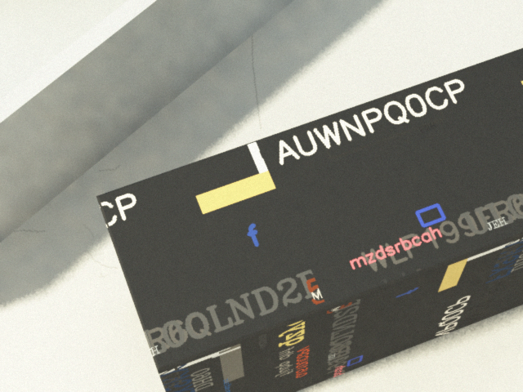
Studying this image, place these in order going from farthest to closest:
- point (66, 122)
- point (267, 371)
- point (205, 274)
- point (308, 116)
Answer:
1. point (308, 116)
2. point (66, 122)
3. point (267, 371)
4. point (205, 274)

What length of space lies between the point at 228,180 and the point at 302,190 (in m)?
0.025

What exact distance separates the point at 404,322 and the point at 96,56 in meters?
0.151

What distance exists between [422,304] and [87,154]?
160 millimetres

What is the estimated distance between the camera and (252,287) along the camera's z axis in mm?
338

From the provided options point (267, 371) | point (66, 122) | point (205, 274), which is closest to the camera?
point (205, 274)

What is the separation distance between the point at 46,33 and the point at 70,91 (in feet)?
0.300

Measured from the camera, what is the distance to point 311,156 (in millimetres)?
357

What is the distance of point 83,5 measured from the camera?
1.613 ft

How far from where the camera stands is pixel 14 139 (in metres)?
0.399

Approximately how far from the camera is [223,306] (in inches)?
13.19

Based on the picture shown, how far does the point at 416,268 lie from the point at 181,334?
0.077 m

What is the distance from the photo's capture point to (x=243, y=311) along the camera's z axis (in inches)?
13.16

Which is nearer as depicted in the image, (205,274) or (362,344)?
(205,274)

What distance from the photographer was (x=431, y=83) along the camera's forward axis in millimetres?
368

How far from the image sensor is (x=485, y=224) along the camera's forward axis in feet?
1.133

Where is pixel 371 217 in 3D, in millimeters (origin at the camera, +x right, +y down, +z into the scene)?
(36, 7, 347)

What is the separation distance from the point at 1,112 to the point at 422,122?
0.151 m

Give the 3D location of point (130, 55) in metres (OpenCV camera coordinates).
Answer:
(-0.052, -0.055, 0.419)

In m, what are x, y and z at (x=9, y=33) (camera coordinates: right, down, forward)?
(-0.115, -0.074, 0.486)

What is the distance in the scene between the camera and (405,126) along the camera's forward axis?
36.1cm

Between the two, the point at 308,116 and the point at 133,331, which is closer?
the point at 133,331

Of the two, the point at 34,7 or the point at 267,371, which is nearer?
the point at 267,371
